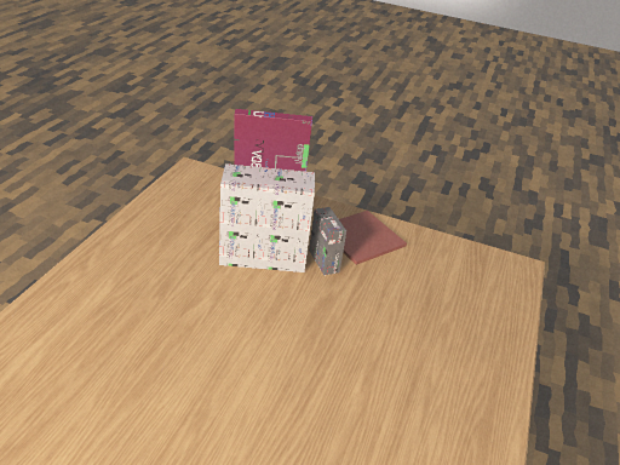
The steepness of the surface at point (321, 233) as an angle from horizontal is 89°.
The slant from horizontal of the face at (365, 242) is 0°.
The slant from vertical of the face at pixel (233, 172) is 90°.
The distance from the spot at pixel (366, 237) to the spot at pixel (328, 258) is 11 centimetres.
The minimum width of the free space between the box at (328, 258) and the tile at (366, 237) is 2 centimetres.
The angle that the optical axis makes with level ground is 36°.
